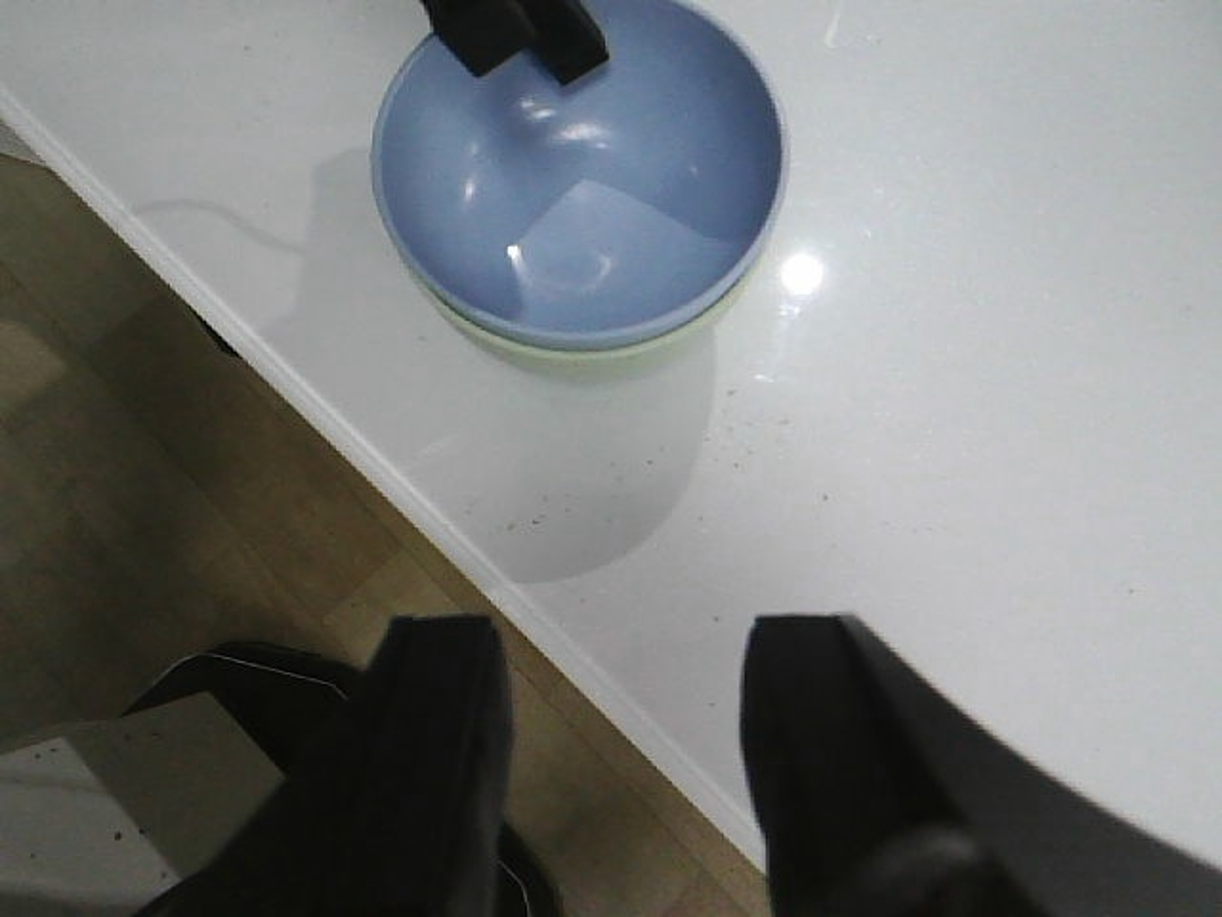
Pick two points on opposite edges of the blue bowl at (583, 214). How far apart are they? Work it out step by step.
True size ≈ 13.6 cm
Edges: (386, 224), (780, 133)
Size in the image = √((780 - 386)² + (224 - 133)²) = 404 px
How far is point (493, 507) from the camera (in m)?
0.35
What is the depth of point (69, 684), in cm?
107.8
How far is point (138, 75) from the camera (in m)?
0.42
